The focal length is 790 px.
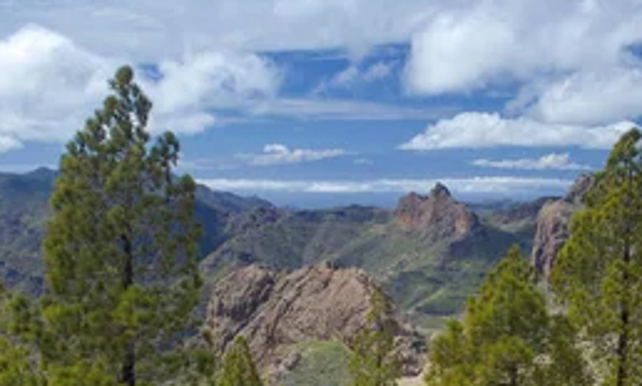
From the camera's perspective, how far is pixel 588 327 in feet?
57.7

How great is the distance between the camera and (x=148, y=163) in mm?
18608

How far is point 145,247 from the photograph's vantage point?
735 inches

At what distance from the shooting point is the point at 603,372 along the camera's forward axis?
708 inches

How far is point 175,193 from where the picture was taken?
18.8 m

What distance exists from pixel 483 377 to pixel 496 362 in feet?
1.75

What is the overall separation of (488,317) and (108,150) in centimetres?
954

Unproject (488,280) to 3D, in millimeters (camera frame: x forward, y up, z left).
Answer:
(19297, -2211, -4236)

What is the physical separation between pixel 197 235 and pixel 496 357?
7.69 m

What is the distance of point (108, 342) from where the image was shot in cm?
1797

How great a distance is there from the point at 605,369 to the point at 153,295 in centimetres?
1072

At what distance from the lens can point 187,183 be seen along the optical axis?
18.8 m

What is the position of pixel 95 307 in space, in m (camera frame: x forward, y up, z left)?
(18.05, -2.59, 4.91)

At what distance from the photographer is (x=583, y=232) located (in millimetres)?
18036

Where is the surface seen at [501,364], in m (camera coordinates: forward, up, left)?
(18.02, -4.09, -4.28)

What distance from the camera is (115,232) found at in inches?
718

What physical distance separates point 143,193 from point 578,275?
10.3 metres

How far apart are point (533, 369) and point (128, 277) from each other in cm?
965
